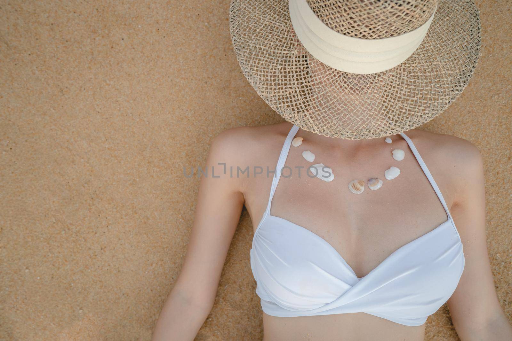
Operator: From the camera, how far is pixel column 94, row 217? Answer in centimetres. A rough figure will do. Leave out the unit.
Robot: 73
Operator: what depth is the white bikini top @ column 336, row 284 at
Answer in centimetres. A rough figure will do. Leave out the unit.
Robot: 56
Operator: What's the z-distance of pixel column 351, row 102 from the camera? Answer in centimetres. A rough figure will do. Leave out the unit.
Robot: 54
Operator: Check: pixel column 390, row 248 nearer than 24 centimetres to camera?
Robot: no
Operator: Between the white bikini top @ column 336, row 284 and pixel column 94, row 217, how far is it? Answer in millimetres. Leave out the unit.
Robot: 439
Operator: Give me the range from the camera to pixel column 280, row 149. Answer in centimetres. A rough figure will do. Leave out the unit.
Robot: 65
